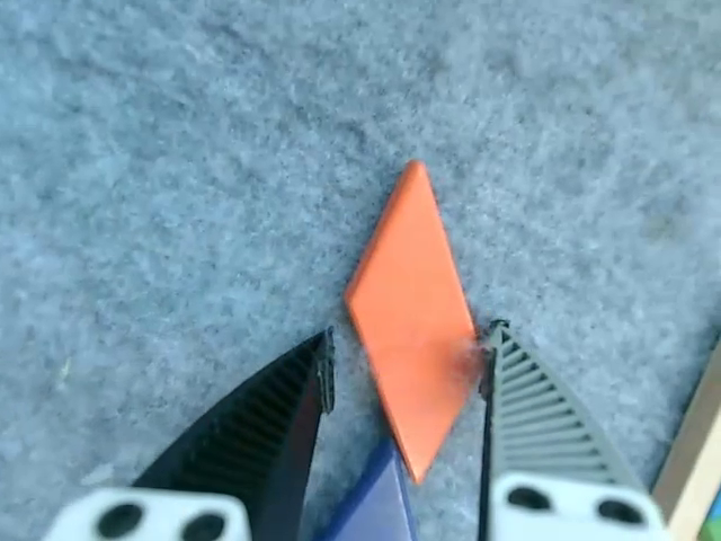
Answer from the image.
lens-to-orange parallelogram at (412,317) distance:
11.2 cm
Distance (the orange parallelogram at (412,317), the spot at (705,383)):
8.0 cm
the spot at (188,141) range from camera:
11.0 cm
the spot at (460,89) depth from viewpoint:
11.2 cm
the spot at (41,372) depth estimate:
11.6 cm
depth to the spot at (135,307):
11.5 cm
